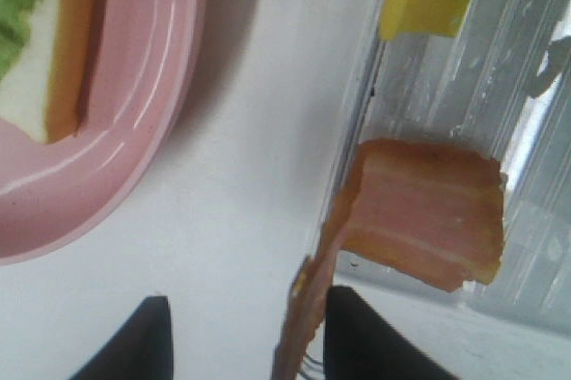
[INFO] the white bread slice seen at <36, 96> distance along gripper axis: 69 mm
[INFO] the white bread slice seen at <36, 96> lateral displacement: left 64 mm
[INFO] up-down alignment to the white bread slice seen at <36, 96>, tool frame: up 42 mm
